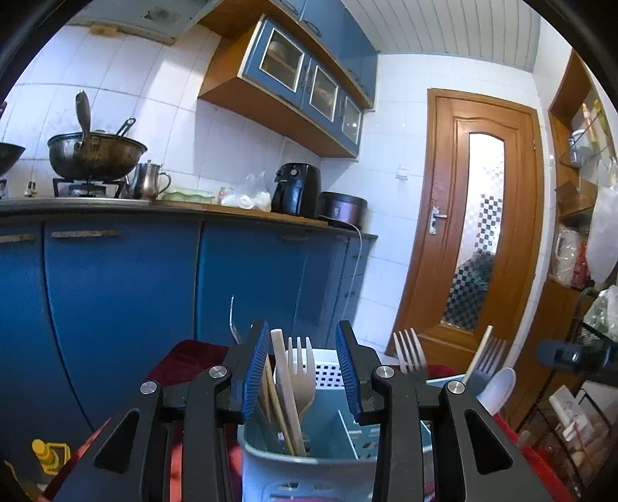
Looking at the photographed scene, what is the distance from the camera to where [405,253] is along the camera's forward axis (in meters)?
1.45

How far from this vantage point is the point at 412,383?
69mm

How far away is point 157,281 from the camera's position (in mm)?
463

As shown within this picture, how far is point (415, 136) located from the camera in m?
1.33

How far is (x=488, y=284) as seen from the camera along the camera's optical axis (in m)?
1.16

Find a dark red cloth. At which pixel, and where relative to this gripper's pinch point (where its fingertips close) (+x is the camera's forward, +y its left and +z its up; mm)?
(185, 359), offset (206, 194, -122)

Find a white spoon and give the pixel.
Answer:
[498, 389]

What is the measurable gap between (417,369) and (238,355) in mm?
136

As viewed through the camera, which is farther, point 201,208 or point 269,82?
point 269,82

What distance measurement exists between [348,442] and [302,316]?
0.92m

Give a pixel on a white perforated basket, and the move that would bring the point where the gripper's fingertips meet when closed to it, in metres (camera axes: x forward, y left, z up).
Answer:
[328,372], offset (0.153, -0.032, -0.104)

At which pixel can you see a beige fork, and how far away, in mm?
(303, 370), 139 mm

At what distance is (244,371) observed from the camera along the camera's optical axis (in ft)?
0.26

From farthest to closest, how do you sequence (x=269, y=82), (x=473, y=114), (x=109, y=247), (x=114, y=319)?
(x=473, y=114) → (x=269, y=82) → (x=114, y=319) → (x=109, y=247)

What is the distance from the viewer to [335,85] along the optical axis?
1.13 m

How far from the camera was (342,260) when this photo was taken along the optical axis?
1.23 metres

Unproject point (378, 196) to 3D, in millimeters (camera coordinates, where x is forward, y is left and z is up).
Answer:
(1520, -505, 459)

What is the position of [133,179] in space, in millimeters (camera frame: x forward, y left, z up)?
(671, 625, 312)

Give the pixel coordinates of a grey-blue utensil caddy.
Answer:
[309, 475]

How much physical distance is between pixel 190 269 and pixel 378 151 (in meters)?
1.48

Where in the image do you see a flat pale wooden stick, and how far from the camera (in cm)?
(279, 359), 11.9 cm

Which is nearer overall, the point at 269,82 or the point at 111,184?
the point at 111,184
